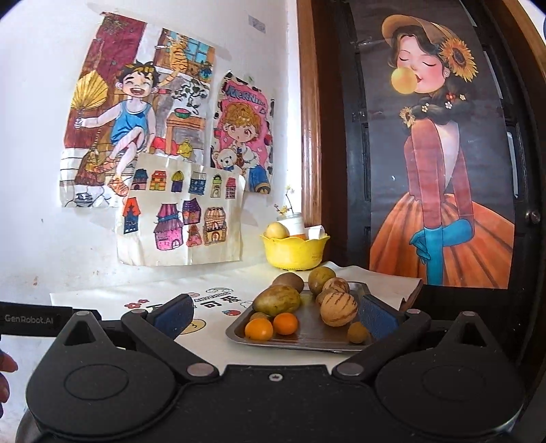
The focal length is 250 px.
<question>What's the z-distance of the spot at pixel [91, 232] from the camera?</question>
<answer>43.2 cm.</answer>
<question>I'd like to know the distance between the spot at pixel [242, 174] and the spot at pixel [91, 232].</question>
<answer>46.3 cm.</answer>
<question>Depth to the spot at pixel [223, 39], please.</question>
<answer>63.2 cm.</answer>
